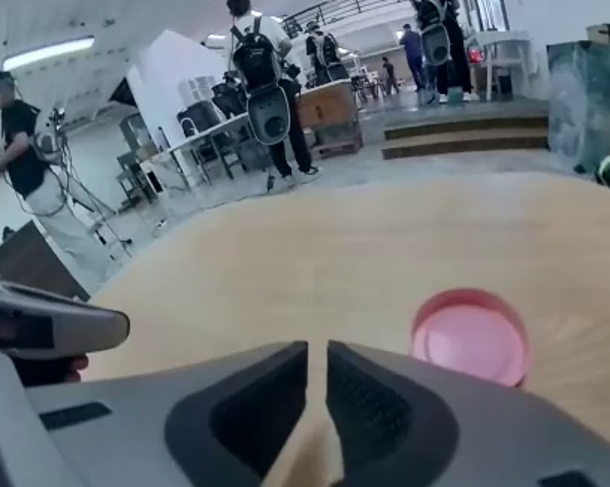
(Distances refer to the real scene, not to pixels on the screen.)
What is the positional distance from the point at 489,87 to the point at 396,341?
294.9cm

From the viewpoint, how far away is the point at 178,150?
3377 mm

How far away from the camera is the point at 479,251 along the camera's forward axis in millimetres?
198

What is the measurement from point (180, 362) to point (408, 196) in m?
0.37

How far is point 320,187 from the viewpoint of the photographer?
1.75 metres

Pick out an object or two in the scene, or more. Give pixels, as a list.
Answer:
- pink disc [471,335]

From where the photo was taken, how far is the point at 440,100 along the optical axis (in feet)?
7.12

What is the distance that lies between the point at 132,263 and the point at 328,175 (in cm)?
169.6

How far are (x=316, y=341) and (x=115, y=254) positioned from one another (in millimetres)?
2844

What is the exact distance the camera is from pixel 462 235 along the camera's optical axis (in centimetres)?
22.3

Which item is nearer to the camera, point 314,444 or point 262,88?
point 314,444

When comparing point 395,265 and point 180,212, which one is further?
point 180,212

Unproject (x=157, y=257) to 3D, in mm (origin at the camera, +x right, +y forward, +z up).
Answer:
(-321, 449, -33)

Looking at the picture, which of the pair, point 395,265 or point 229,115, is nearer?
point 395,265

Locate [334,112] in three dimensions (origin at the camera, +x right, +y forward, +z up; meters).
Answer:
(0.285, 2.060, 1.311)

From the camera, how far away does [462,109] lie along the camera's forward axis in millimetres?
1798

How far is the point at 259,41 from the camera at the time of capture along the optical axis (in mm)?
1262

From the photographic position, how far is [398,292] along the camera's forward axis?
0.20 meters
